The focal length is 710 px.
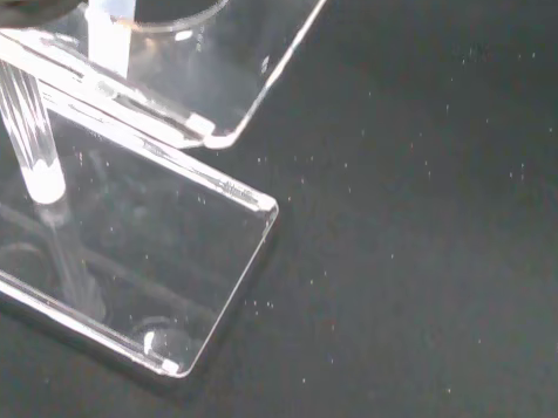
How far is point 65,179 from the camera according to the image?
0.336 metres

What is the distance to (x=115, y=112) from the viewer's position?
160mm

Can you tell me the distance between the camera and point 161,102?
0.155 metres

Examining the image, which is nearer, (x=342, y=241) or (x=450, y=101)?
(x=342, y=241)

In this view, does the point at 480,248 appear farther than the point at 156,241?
Yes

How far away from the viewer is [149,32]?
162 mm

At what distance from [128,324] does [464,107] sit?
0.212 m

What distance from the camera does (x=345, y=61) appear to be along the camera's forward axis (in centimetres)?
39.3

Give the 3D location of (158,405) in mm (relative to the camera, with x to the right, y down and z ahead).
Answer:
(-50, 81, 298)

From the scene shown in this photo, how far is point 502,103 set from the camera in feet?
1.290

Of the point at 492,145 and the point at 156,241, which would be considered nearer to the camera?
the point at 156,241

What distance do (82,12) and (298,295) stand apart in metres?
0.193

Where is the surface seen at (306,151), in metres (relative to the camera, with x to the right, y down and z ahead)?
(0.014, -0.029, 0.363)

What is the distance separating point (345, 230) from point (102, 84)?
8.07 inches

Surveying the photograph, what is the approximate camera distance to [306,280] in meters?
0.332

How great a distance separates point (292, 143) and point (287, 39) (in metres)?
0.199

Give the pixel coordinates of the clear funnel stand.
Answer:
(182, 251)

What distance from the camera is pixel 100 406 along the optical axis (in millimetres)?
295
